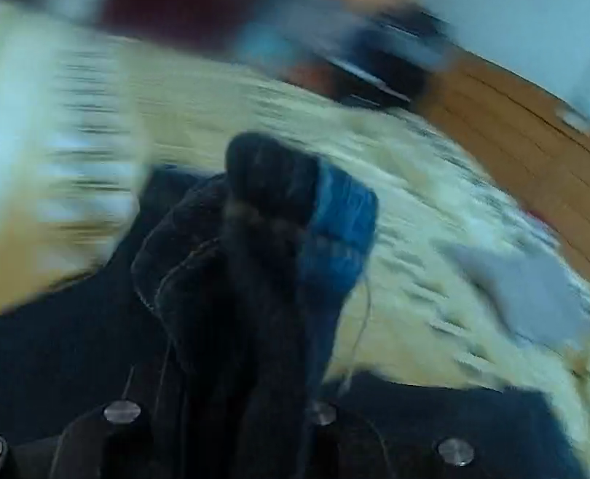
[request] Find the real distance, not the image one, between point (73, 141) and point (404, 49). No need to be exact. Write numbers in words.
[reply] one hundred forty-six centimetres
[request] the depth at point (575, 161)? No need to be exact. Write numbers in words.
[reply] one hundred twenty-six centimetres
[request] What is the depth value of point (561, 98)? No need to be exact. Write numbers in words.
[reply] one hundred thirty-one centimetres
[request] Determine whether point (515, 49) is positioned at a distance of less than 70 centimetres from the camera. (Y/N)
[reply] N
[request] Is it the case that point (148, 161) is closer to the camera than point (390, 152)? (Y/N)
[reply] Y
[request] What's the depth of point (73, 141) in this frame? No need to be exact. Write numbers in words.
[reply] forty-five centimetres
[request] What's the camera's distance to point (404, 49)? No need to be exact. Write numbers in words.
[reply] one hundred fifty-eight centimetres
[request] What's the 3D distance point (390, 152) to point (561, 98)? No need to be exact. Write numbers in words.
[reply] seventy-four centimetres
